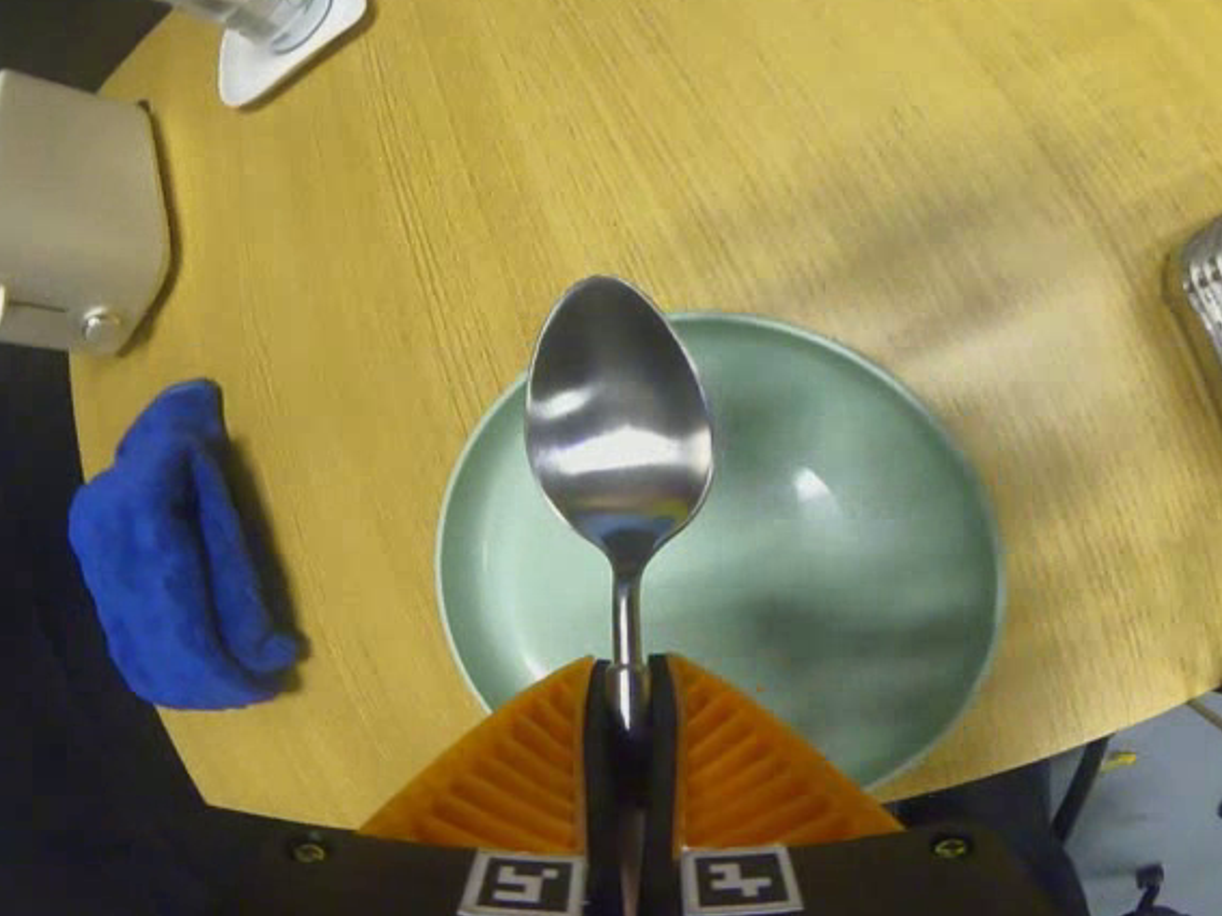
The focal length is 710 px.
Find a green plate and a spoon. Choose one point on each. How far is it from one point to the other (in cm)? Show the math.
Green plate: at (824, 587), depth ≈ 22.9 cm
Spoon: at (613, 399), depth ≈ 14.6 cm
Difference in the image plane ≈ 10.3 cm
Depth difference = 22.9 - 14.6 = 8.3 cm
Total distance = sqrt(difference in the image plane^2 + depth difference^2) = sqrt(10.3^2 + 8.3^2) = 13.2 cm
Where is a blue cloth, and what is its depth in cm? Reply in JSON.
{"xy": [201, 651], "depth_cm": 26.9}
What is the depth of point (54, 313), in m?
0.325
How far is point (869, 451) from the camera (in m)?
0.221
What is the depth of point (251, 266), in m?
0.364
